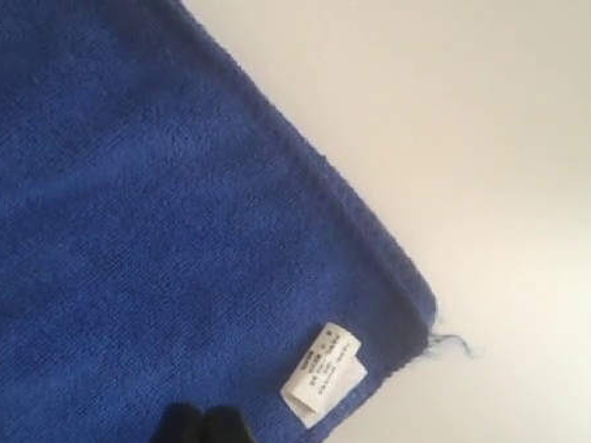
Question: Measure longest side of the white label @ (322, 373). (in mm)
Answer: 30 millimetres

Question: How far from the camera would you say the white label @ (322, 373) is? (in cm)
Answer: 19.8 centimetres

